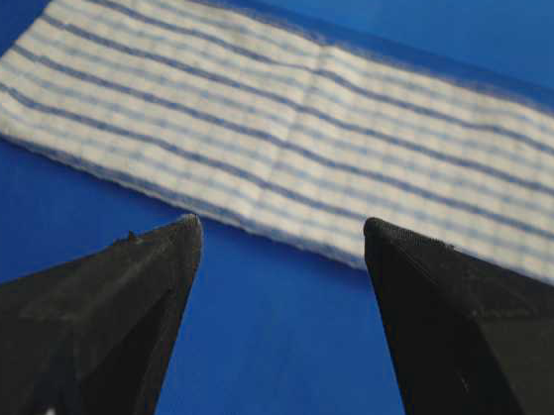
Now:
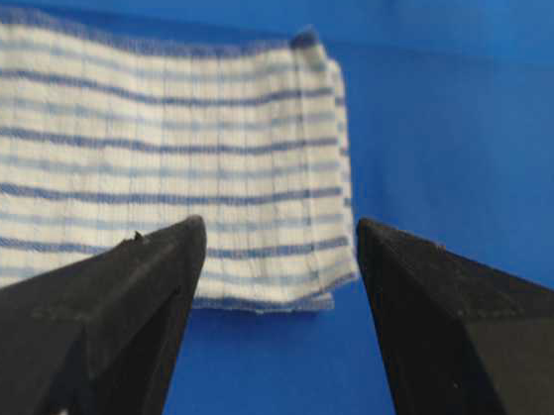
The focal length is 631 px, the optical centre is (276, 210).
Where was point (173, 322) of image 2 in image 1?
on the gripper
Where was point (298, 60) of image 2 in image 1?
out of view
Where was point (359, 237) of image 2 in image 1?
on the gripper
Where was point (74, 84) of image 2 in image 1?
[438, 117]
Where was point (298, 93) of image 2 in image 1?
out of view
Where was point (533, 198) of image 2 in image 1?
out of view
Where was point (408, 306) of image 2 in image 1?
on the gripper
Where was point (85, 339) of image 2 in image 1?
on the gripper
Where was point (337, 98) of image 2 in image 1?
out of view
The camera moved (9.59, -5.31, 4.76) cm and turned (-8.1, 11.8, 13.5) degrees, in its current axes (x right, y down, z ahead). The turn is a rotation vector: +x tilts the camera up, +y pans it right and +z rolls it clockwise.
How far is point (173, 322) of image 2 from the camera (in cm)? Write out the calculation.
Same point in image 1: it moves with the camera, so can't triangulate
Estimated depth ≈ 14.0 cm
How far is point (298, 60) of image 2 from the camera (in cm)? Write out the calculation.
Same point in image 1: out of view, so can't triangulate
Estimated depth ≈ 32.6 cm
